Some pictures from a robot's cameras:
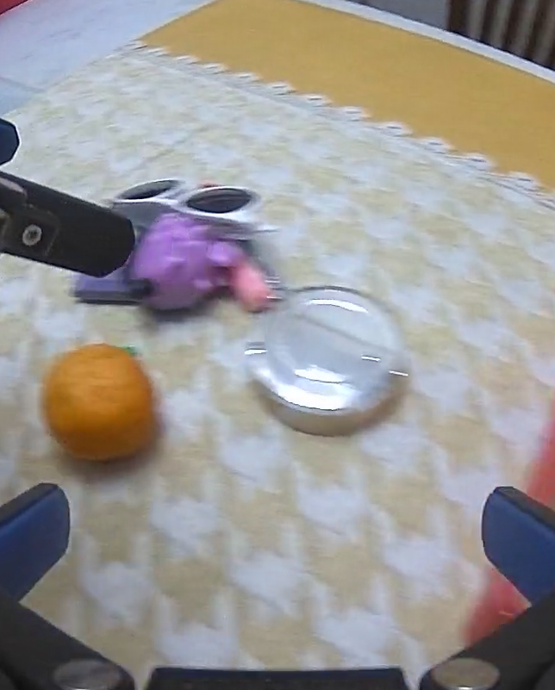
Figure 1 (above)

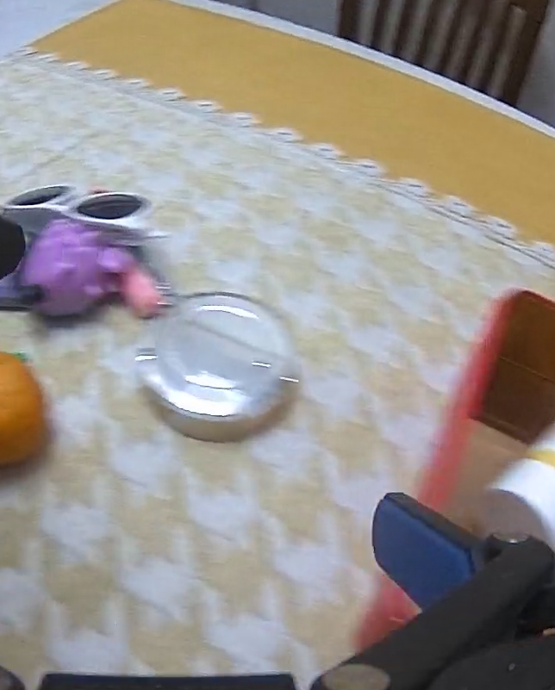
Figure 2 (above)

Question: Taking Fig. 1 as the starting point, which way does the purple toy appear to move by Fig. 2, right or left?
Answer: left

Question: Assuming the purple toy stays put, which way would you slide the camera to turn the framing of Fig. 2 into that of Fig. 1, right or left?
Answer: left

